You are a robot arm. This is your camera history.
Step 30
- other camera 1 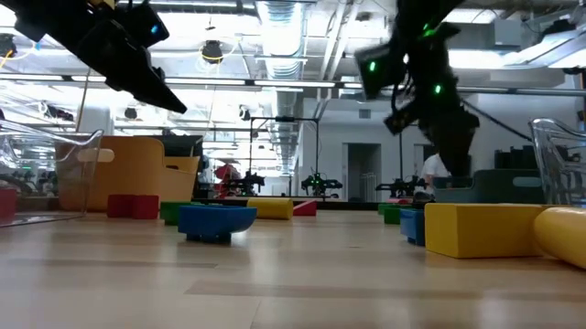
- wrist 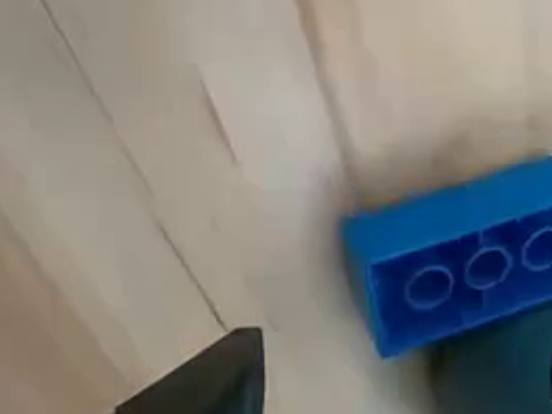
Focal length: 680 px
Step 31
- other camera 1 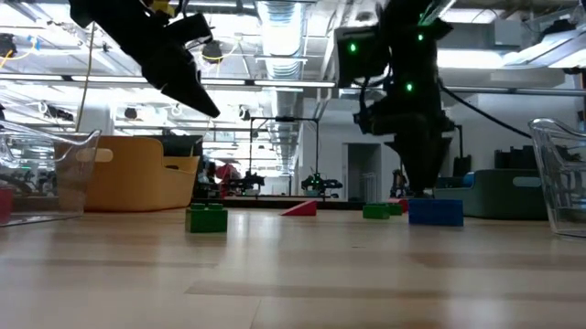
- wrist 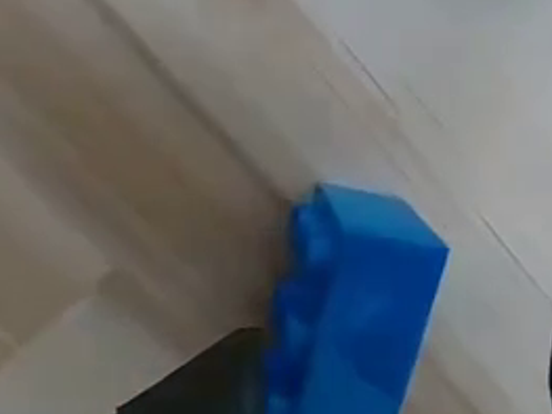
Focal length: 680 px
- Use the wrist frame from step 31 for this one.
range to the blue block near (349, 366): 120 millimetres
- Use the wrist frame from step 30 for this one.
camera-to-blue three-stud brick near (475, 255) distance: 162 millimetres
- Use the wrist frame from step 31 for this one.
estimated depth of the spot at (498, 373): 162 millimetres
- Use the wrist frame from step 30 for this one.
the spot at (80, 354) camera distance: 178 millimetres
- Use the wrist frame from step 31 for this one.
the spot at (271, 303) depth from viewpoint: 147 millimetres
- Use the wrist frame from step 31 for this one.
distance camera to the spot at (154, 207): 143 millimetres
